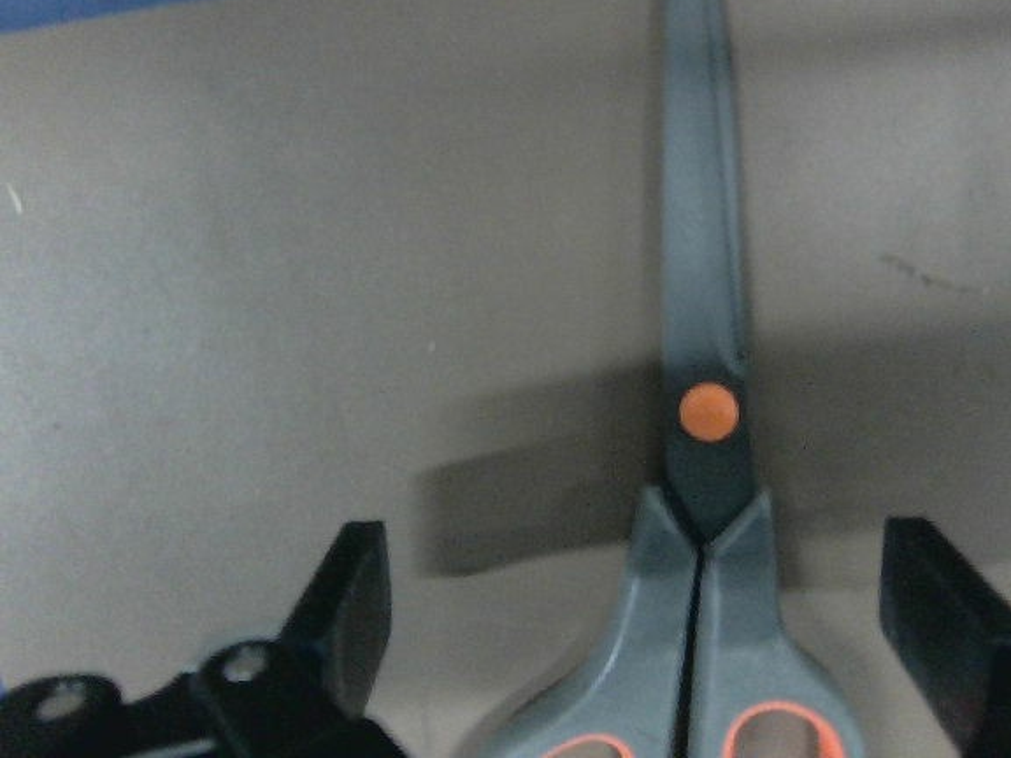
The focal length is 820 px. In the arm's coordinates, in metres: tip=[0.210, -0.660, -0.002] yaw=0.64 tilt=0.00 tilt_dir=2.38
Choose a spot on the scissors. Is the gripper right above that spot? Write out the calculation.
Scissors: pixel (695, 660)
Going straight down, the gripper lands at: (635, 533)
Error right in the image: about 0.010 m
Error up in the image: about -0.020 m
Image right, in the arm's axes = (cos(yaw), sin(yaw)) = (cos(0.64), sin(0.64)) = (0.802, 0.597)
Image up, in the arm's axes = (-sin(yaw), cos(yaw)) = (-0.597, 0.802)
Move = error right * image right + error up * image up = 0.010 * (0.802, 0.597) + (-0.020) * (-0.597, 0.802) = (0.020, -0.010) m
Goal = tip + move = (0.210, -0.660) + (0.020, -0.010) = (0.230, -0.670) m
Length of the move = sqrt(0.020^2 + (-0.010)^2) = 0.022 m
Lined up (within 0.02 m)? 0.022 >= 0.02, so no
